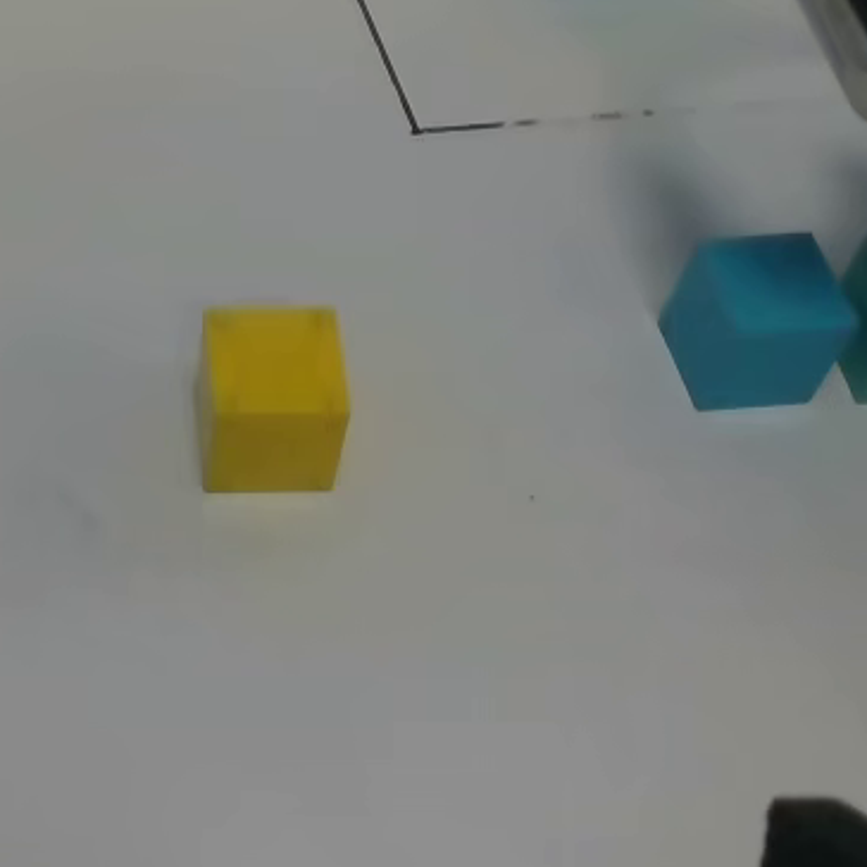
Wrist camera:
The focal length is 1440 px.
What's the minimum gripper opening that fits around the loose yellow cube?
42 mm.
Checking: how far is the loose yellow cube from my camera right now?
412 mm.
